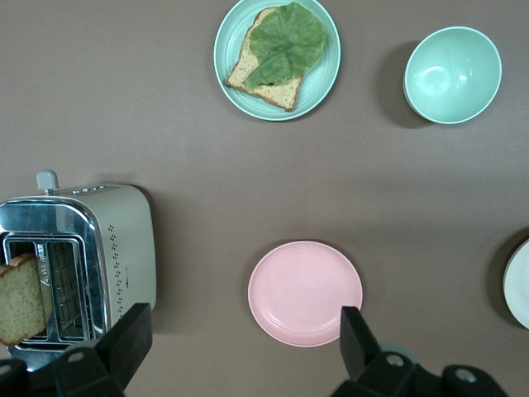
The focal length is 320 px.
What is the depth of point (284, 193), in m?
0.555
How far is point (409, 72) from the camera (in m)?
0.486
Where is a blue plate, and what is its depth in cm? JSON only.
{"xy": [316, 84], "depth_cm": 51.2}
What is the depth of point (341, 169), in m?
0.541
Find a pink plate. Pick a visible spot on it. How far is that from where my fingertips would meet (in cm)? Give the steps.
Where the fingertips would meet: pixel (246, 323), depth ≈ 16.4 cm
Pink plate: pixel (302, 283), depth ≈ 57.5 cm
Forward = object depth − fingertip depth = 57.5 − 16.4 = 41.1 cm
Right of the fingertips ≈ 7.3 cm
Down from the fingertips ≈ 8.3 cm
Straight-line distance = √(forward² + right² + down²) = √(41.1² + 7.3² + 8.3²) = 42.6 cm
